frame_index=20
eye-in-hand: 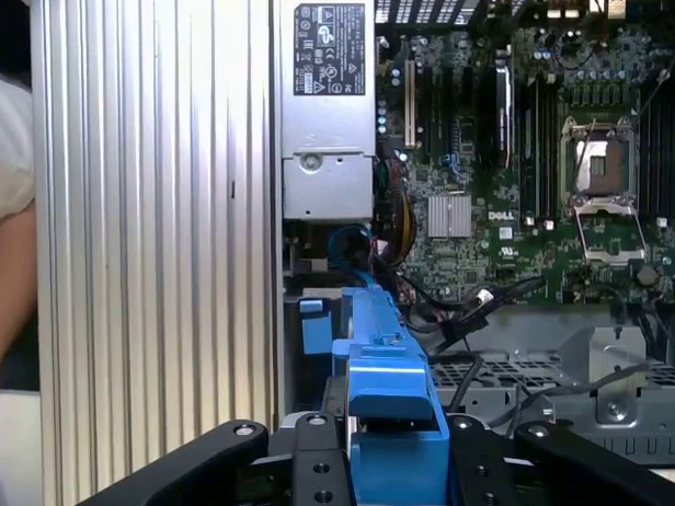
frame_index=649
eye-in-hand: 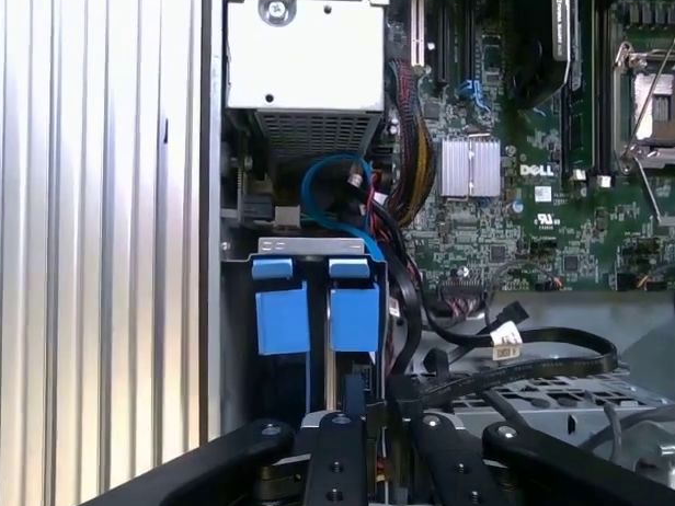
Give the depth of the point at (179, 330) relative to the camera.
About 32.9 cm
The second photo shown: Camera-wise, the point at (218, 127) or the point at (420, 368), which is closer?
The point at (218, 127)
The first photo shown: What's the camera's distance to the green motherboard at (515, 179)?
About 44.2 cm
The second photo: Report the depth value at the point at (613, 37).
About 32.9 cm
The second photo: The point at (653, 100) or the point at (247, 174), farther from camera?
The point at (653, 100)
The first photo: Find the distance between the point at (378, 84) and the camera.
About 43.9 cm
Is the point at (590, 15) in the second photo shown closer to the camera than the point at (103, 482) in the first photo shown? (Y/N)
Y
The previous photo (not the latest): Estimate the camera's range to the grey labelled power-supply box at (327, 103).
About 30.2 cm
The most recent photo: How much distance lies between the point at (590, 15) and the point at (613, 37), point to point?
About 3.6 cm
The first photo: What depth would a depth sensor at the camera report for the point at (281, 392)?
About 30.6 cm
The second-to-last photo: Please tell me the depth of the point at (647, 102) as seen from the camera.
About 43.2 cm
